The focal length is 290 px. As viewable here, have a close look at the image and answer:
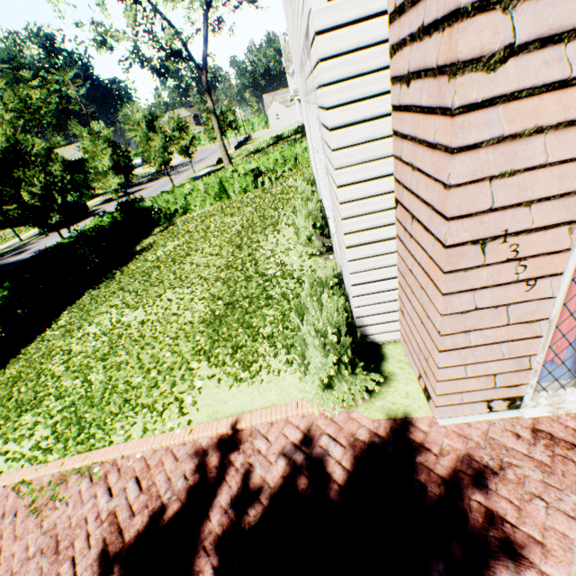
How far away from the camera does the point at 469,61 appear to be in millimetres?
1380

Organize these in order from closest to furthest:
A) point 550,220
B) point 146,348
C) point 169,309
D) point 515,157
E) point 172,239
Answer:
point 515,157, point 550,220, point 146,348, point 169,309, point 172,239

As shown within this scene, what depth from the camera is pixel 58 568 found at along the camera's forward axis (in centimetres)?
320

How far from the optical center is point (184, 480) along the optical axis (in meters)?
3.55

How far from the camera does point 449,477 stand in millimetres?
2762

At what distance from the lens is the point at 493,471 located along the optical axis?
107 inches

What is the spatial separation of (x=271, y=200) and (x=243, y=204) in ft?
8.98

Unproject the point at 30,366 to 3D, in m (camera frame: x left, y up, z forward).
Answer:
(6.73, -2.05, 7.51)

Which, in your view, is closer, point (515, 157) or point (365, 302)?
point (515, 157)

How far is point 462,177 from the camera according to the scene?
167 centimetres

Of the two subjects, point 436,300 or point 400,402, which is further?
point 400,402

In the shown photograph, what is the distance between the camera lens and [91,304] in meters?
9.78

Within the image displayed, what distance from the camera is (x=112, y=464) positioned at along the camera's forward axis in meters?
4.09

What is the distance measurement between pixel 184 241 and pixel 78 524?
10026 millimetres

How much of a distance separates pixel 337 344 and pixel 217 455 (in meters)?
2.10

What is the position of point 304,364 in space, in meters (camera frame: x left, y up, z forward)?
(-0.21, -0.95, 3.56)

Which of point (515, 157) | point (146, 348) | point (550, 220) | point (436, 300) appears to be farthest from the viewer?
point (146, 348)

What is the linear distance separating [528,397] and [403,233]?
193cm

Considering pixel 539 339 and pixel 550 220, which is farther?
pixel 539 339

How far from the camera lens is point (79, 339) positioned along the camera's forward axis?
25.3 ft

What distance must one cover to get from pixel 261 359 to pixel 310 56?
3973mm

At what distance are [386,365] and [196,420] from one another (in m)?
2.84

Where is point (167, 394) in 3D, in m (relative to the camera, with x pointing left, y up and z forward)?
(1.97, -1.75, 4.72)
